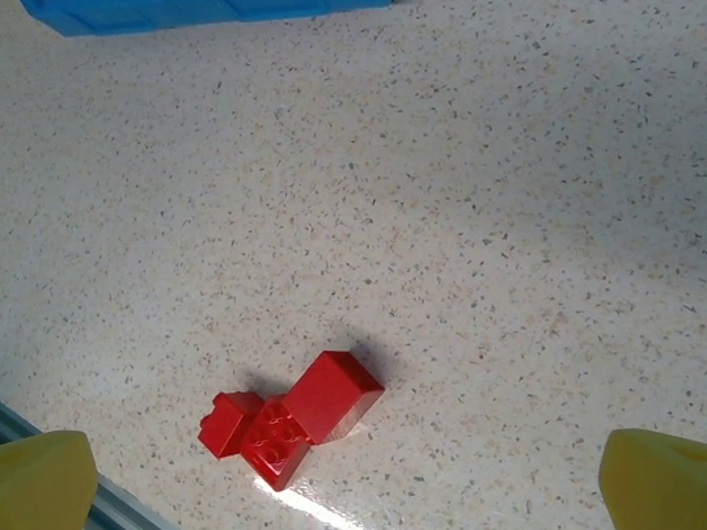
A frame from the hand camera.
- the spot at (506, 217) z-depth (cm): 27.6
- the spot at (279, 118) camera distance (cm): 35.0
- the spot at (554, 119) depth from viewpoint (cm): 27.5
- d(the spot at (279, 118), the spot at (644, 29)) (cm): 21.9
- the spot at (242, 469) z-depth (cm): 31.3
